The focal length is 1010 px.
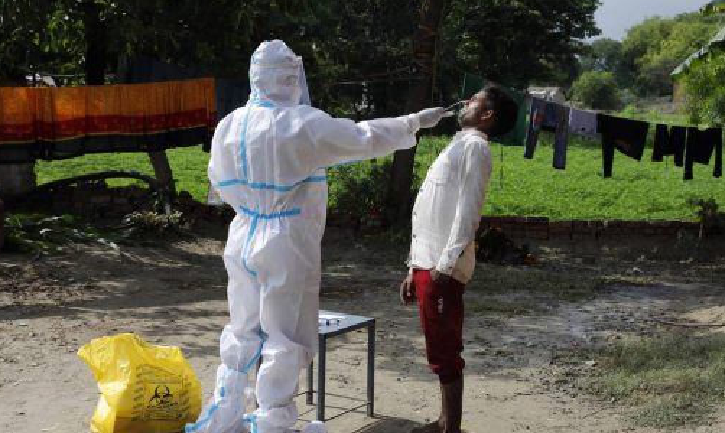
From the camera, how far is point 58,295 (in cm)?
952

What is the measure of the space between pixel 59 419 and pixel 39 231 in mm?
6414

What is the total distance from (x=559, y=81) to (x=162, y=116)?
1073 inches

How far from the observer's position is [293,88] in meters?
5.08

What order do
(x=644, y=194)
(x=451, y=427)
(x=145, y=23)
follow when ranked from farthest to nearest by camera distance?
(x=644, y=194)
(x=145, y=23)
(x=451, y=427)

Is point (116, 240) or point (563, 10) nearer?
point (116, 240)

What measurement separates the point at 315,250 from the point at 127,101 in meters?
7.68

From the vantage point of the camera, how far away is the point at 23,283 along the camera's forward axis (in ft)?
32.5

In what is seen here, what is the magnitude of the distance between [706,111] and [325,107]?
4.98 metres

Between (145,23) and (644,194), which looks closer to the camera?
(145,23)

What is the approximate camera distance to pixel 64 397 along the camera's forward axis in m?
5.95

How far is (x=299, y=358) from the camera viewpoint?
488 centimetres

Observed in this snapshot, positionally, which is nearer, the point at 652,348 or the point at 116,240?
the point at 652,348

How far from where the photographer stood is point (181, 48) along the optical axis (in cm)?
1264

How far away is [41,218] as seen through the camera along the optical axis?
39.9ft

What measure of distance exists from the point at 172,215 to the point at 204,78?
172 cm

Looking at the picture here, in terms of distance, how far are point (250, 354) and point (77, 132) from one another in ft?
25.1

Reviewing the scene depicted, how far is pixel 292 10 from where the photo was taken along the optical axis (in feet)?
37.8

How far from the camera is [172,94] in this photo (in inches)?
478

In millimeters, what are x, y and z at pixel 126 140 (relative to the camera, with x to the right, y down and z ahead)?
(-2839, -912, 12227)

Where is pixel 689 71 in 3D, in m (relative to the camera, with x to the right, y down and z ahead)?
(4.02, -1.79, 12.28)

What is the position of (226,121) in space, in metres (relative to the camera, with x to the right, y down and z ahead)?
(-0.69, -0.48, 5.16)

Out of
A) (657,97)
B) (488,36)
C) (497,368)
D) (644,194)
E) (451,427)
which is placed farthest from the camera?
(657,97)
